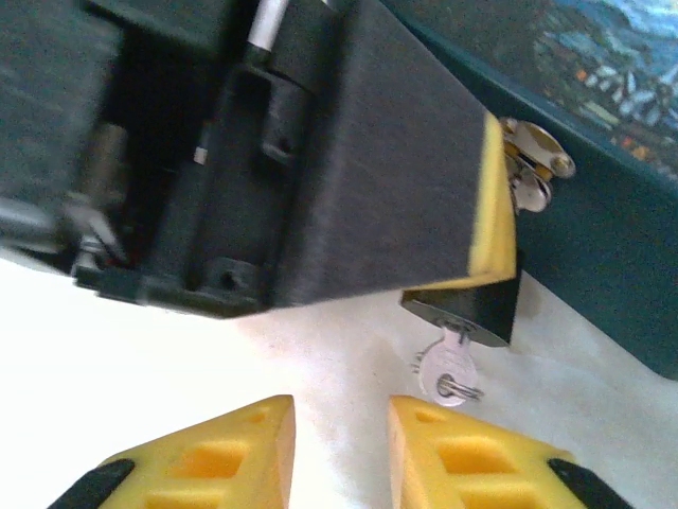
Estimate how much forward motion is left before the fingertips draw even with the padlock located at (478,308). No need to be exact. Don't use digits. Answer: one inch
